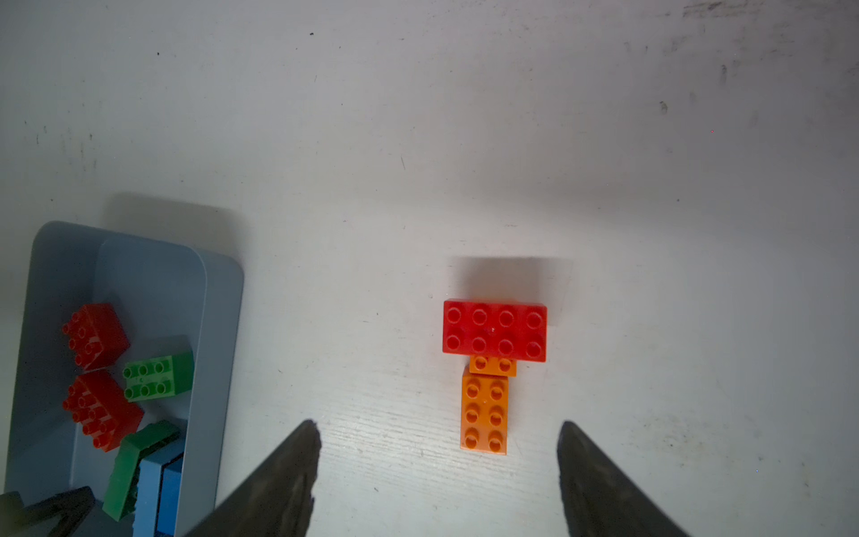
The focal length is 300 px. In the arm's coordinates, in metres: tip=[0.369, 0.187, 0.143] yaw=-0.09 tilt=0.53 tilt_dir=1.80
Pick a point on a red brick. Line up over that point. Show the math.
Red brick: at (493, 330)
Spot straight below the gripper: (461, 358)
Gap right in the picture ≈ 0.019 m
Gap up in the picture ≈ 0.018 m
Picture right, in the arm's axes = (cos(yaw), sin(yaw)) = (cos(-0.09), sin(-0.09)) = (0.996, -0.090)
Picture up, in the arm's axes = (-sin(yaw), cos(yaw)) = (0.090, 0.996)
Move = gap right × picture right + gap up × picture up = 0.019 × (0.996, -0.090) + 0.018 × (0.090, 0.996) = (0.021, 0.016) m
Goal = tip + move = (0.369, 0.187) + (0.021, 0.016) = (0.390, 0.203) m
Distance to move = √(0.021² + 0.016²) = 0.026 m
Lined up before the move (within 0.02 m)? 0.026 ≥ 0.02, so no
